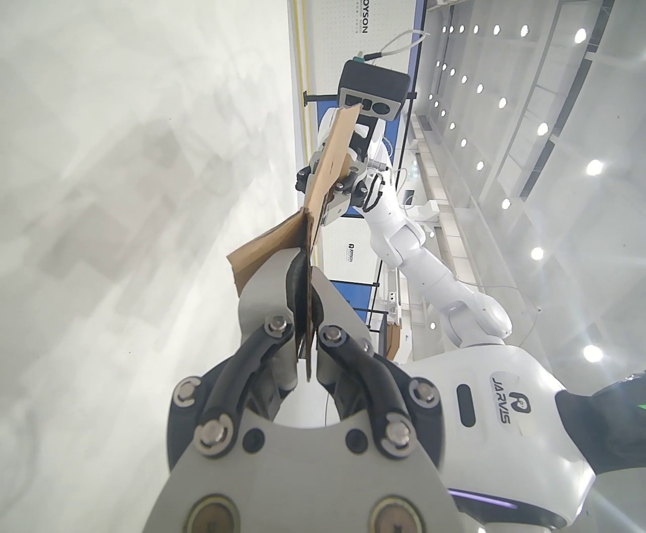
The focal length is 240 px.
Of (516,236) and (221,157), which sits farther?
(516,236)

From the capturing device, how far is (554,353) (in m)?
3.41

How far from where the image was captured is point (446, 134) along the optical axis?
20.555 feet

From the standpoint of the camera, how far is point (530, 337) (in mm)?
3829

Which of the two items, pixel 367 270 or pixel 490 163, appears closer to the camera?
pixel 367 270

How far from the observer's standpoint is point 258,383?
0.08m

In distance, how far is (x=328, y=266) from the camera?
4.03 m

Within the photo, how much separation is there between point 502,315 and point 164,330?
67.3 cm

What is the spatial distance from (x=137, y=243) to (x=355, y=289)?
3.89 meters

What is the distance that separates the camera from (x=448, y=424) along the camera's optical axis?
0.39m

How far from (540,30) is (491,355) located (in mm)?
6152

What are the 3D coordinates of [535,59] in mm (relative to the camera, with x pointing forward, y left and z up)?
(3604, -3838, 3579)

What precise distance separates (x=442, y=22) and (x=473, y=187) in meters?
3.89

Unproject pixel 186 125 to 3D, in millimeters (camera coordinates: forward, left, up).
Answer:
(237, 123, 146)

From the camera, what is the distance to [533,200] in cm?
398.3

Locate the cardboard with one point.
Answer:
(308, 297)

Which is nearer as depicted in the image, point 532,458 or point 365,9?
point 532,458

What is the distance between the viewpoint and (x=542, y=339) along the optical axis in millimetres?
3642
